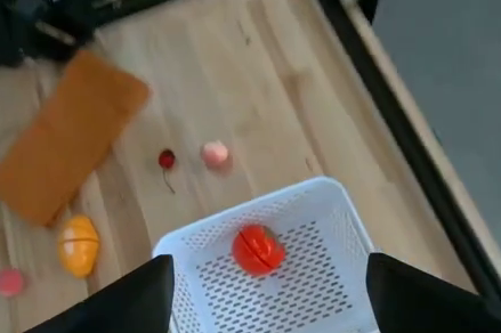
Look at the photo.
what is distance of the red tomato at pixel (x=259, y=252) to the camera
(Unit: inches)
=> 15.0 in
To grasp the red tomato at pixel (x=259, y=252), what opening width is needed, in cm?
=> 5.2 cm
